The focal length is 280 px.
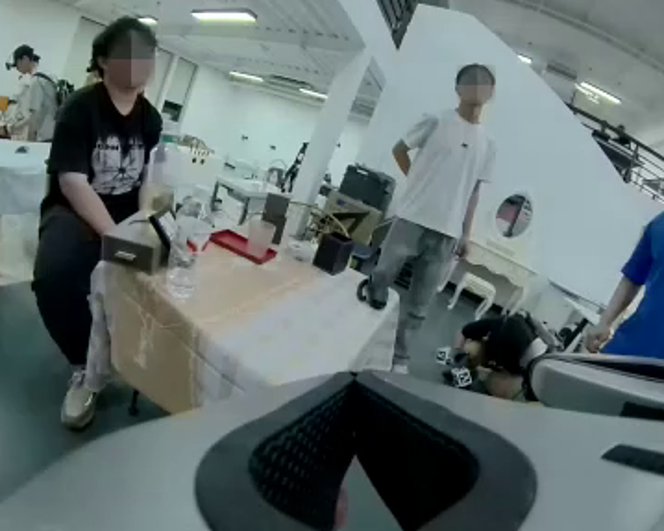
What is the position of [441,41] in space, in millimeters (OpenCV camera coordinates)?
(1373, -2850, 2760)

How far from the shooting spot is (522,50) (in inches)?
132.78

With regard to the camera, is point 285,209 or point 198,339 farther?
point 285,209

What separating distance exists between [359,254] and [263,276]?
4.559 feet

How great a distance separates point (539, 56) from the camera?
10.801ft

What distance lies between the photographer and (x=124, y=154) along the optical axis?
2.792ft

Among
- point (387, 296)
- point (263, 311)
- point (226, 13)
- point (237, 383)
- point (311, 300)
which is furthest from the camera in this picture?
point (226, 13)

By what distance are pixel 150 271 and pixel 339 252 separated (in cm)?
52.0

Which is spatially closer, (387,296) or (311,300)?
(311,300)

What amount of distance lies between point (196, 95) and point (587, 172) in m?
6.637

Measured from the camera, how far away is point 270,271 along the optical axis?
76.5cm

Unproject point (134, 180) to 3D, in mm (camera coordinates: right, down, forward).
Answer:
(-766, -312, 929)

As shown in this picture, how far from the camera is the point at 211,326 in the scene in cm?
48.1

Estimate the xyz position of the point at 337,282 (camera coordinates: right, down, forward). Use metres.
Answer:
(0.017, 0.051, 0.847)

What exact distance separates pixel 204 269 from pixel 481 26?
4.166m

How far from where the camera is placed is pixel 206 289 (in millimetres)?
579

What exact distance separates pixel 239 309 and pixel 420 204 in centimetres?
117.6

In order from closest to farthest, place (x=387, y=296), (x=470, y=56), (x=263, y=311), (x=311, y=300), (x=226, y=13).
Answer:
(x=263, y=311) → (x=311, y=300) → (x=387, y=296) → (x=226, y=13) → (x=470, y=56)

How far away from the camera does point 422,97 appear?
2994 mm

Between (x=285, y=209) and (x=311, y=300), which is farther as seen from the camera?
(x=285, y=209)

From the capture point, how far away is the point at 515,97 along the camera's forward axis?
2.621m

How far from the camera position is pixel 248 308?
576 mm

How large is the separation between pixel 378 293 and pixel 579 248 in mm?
3462
